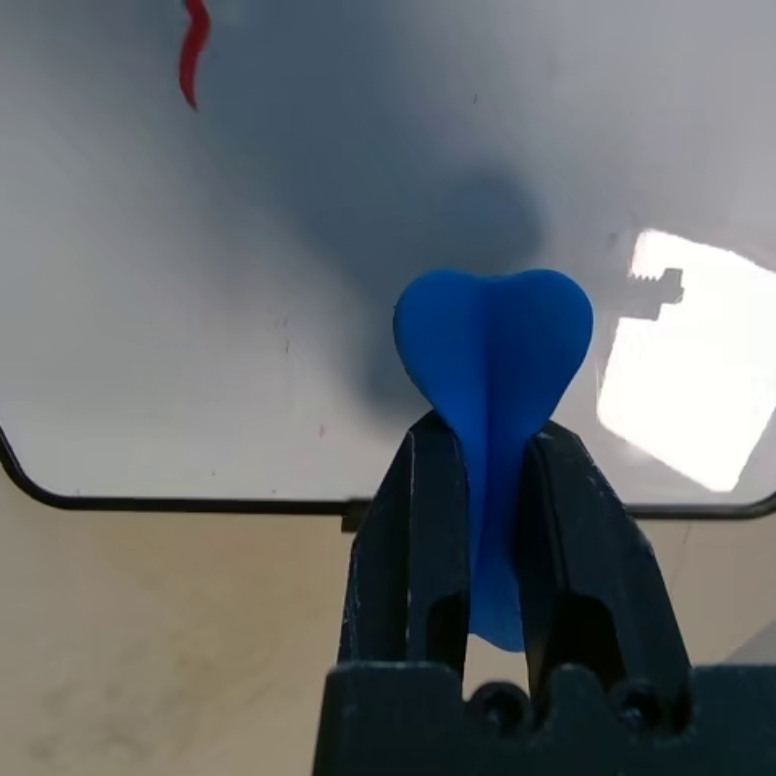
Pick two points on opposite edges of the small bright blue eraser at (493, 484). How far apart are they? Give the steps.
Real size ≈ 6.6 cm
Opposite edges: (493, 277), (493, 644)
Size in pixels = 644 − 277 = 367 px
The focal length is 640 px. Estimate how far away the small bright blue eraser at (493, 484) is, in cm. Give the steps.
Distance from the camera = focal length × real size / size in pixels = 640 × 6.6 / 367 = 11.5 cm
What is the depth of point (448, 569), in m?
0.08
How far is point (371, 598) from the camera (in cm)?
7.9
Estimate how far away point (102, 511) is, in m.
0.18
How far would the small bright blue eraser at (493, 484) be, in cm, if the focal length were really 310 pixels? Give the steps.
Distance from the camera = focal length × real size / size in pixels = 310 × 6.6 / 367 = 5.6 cm
